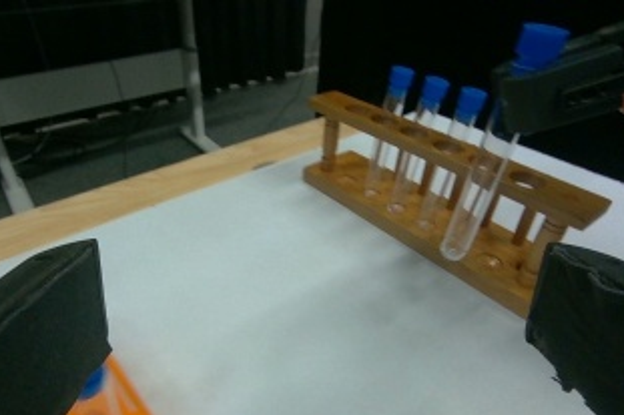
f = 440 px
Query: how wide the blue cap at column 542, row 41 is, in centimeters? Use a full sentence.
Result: The real width of the blue cap at column 542, row 41 is roughly 1.5 cm.
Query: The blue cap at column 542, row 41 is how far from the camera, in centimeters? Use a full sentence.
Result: From the lens, the blue cap at column 542, row 41 is about 16.6 cm away.
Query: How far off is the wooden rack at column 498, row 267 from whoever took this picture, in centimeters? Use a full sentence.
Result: The range from the camera to the wooden rack at column 498, row 267 is 31.9 cm.
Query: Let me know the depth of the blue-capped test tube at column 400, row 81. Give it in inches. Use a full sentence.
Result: In this image, the depth of the blue-capped test tube at column 400, row 81 is roughly 13.0 in.
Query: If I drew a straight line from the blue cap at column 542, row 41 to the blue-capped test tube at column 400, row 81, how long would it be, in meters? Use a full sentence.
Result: Measured in 3D, the distance from the blue cap at column 542, row 41 to the blue-capped test tube at column 400, row 81 is 0.171 m.
